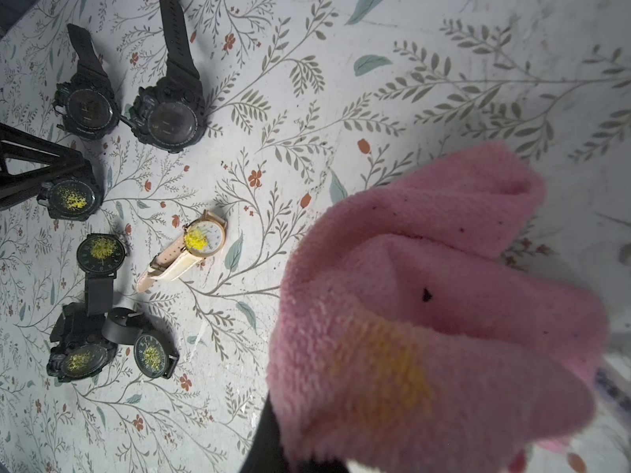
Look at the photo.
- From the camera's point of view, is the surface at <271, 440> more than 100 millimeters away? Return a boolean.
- False
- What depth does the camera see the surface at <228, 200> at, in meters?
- 0.216 meters
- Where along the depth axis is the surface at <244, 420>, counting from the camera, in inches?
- 8.1 inches
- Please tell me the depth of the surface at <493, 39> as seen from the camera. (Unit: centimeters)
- 14.3 centimeters
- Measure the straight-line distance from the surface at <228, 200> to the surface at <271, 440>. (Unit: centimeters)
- 18.1 centimeters
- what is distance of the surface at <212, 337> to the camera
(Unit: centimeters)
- 22.1 centimeters
